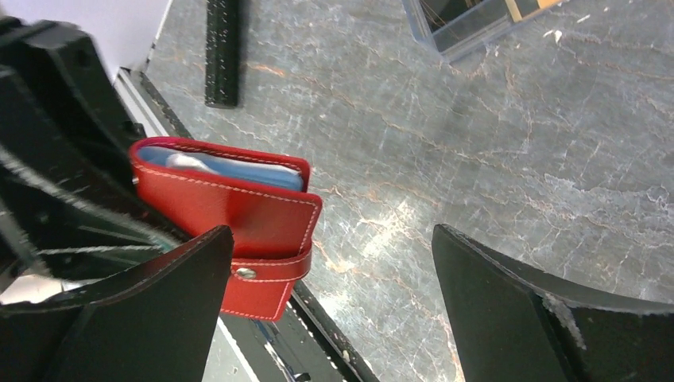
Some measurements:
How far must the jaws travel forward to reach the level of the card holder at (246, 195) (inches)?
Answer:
0.2in
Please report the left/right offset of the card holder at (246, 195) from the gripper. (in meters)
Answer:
0.035m left
